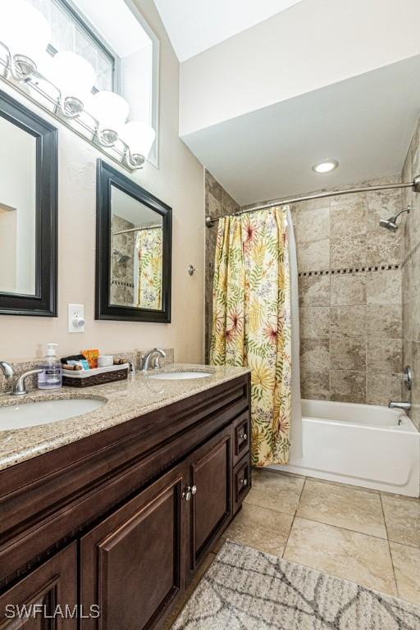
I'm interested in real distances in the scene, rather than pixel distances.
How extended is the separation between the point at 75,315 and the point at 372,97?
187 cm

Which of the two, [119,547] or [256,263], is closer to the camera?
[119,547]

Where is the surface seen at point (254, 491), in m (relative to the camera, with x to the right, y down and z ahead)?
(0.28, 1.09, 1.89)

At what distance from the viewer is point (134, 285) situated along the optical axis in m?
1.61

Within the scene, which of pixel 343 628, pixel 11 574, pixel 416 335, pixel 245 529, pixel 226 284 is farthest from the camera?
pixel 226 284

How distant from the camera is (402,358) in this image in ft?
7.76

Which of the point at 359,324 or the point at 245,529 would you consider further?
the point at 359,324

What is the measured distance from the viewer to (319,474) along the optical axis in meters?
2.05

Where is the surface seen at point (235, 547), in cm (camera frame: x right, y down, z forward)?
(11, 105, 139)

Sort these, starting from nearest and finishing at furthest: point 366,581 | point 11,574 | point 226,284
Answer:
point 11,574
point 366,581
point 226,284

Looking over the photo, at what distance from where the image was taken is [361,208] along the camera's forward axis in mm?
2541

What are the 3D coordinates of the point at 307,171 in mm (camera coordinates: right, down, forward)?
(761, -1127, 2402)

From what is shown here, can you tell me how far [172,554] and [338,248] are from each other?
8.01 feet

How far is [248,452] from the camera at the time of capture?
161 cm

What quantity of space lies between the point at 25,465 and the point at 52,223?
36.6 inches

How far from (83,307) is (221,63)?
1.73 m

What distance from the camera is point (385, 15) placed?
146 centimetres

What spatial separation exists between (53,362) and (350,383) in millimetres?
2292

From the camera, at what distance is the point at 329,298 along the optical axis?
2.64 meters

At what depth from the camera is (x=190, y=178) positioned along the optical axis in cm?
215

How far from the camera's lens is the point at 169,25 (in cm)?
188

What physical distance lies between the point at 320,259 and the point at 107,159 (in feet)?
6.31
